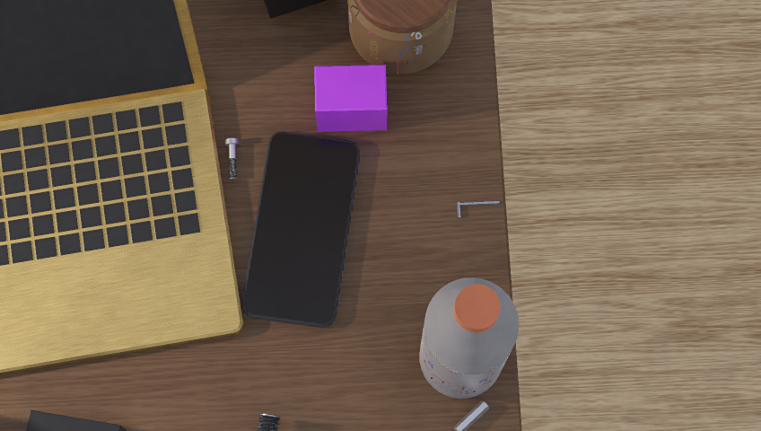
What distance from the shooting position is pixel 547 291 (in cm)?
208.9

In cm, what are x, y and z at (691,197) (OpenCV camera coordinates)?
(45.5, -2.7, 212.7)

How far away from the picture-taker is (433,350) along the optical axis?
3.290 feet

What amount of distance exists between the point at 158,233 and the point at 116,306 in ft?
0.219

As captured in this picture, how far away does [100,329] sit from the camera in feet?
3.709

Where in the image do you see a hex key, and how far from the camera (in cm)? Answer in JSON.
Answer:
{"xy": [473, 204], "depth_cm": 116.7}

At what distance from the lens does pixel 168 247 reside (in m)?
1.148

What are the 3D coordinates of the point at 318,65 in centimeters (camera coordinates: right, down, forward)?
(-5.2, -12.4, 120.1)

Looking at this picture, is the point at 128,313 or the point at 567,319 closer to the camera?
the point at 128,313

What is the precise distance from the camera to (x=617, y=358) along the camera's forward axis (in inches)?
81.25

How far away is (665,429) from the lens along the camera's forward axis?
2.037 meters

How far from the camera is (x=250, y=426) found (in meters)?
1.123

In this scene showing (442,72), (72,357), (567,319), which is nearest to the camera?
(72,357)

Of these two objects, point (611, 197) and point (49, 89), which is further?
point (611, 197)

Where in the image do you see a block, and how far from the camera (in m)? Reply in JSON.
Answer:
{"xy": [351, 98], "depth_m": 1.138}

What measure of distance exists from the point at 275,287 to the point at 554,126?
108.5 cm

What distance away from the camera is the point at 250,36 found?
47.57 inches

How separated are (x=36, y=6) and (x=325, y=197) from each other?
0.878ft

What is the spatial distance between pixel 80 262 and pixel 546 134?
1128 millimetres
